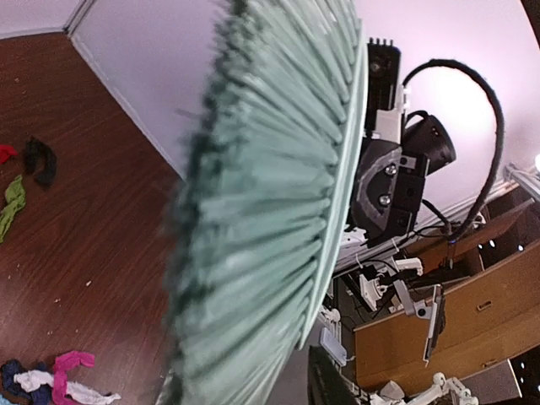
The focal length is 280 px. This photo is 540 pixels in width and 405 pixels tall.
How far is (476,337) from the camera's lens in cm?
193.9

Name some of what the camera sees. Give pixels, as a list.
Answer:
- hand brush [270, 211]

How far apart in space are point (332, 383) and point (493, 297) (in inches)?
114.74

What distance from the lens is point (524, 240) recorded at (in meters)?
3.120

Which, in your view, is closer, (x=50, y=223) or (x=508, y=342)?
(x=50, y=223)

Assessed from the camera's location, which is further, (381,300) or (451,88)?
(381,300)

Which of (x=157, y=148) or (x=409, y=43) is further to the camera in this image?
(x=157, y=148)

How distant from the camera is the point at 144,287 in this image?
438mm

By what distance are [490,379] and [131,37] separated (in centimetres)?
468.7

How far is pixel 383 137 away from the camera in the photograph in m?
0.202

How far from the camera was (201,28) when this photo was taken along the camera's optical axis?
522 millimetres

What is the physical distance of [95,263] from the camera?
1.242ft

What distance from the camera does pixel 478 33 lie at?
427 millimetres

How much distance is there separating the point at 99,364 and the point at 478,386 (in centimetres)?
437.9

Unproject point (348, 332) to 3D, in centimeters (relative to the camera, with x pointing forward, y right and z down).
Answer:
(292.3, 79.1, 135.3)

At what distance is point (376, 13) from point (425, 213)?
506mm

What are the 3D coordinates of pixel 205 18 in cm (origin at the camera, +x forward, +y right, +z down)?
(50.9, -15.7, -42.0)

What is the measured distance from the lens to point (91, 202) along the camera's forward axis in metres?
0.419
